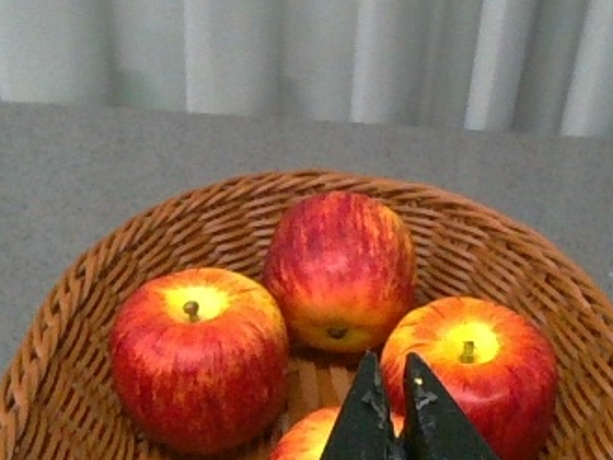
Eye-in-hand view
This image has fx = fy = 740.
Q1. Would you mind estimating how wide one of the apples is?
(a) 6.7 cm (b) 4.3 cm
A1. (a) 6.7 cm

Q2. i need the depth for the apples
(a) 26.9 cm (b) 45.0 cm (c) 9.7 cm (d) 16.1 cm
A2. (a) 26.9 cm

